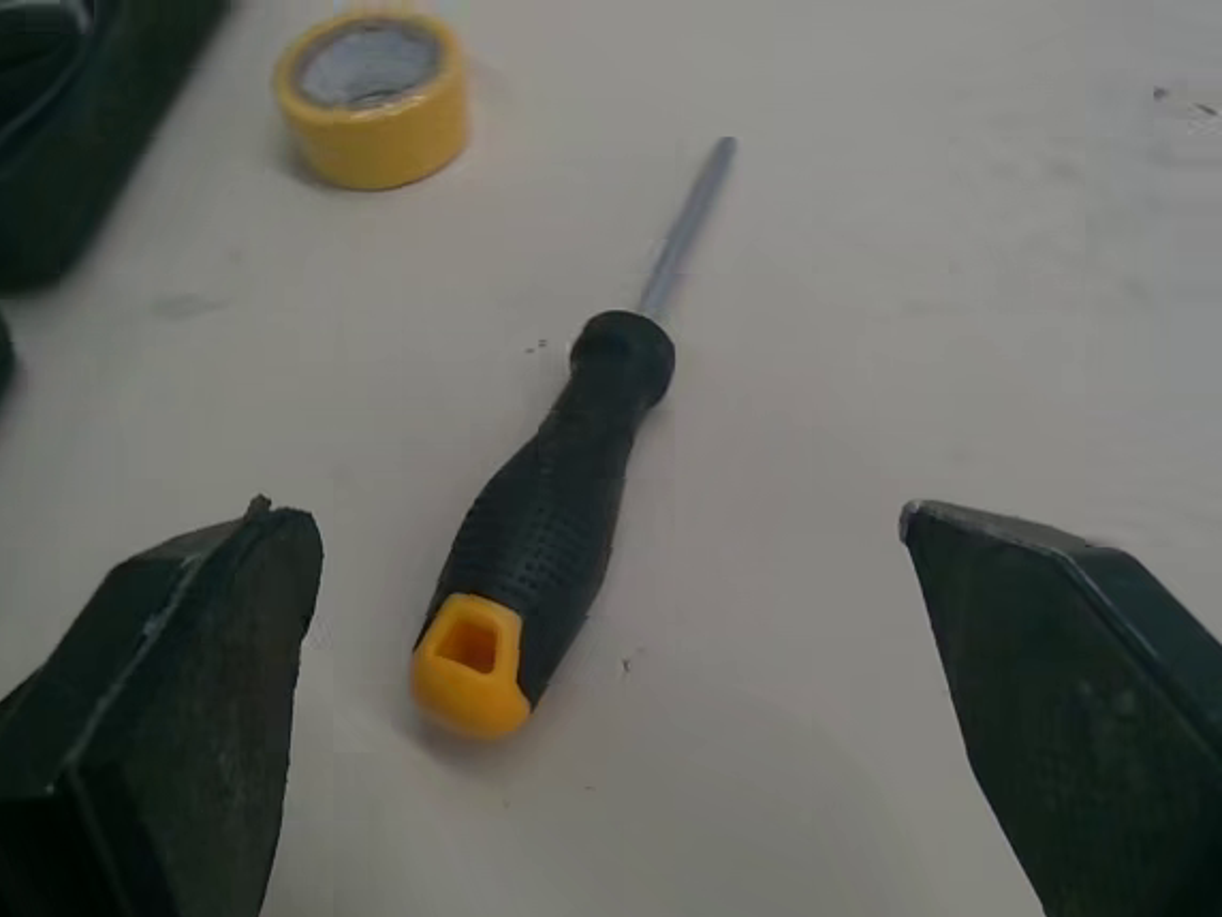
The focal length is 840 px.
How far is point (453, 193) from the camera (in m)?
0.232
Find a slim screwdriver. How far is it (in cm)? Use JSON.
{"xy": [526, 565], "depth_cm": 14.3}
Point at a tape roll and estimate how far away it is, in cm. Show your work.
Position in the image: (370, 86)
Edges: (278, 101), (466, 101)
Apparent size = 466 - 278 = 188 px
Real size ≈ 4.9 cm
Distance from the camera = focal length × real size / apparent size = 840 × 4.9 / 188 = 21.9 cm
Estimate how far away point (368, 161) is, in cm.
22.3
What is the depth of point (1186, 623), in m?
0.063
